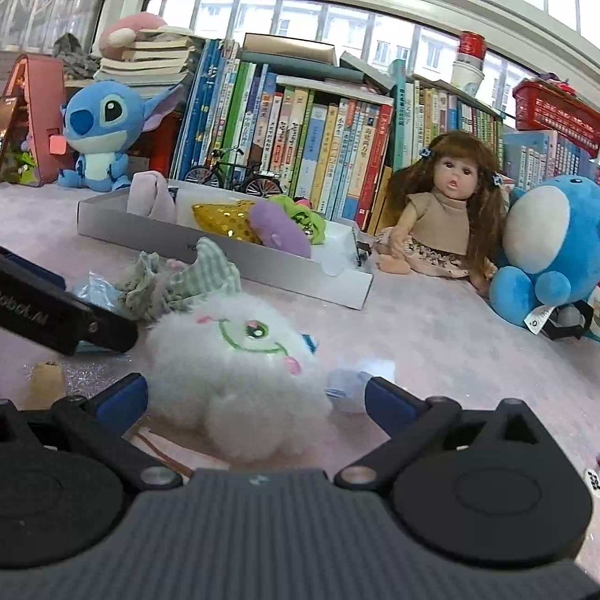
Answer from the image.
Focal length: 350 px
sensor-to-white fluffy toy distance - 14.3 cm
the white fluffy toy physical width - 9.4 cm
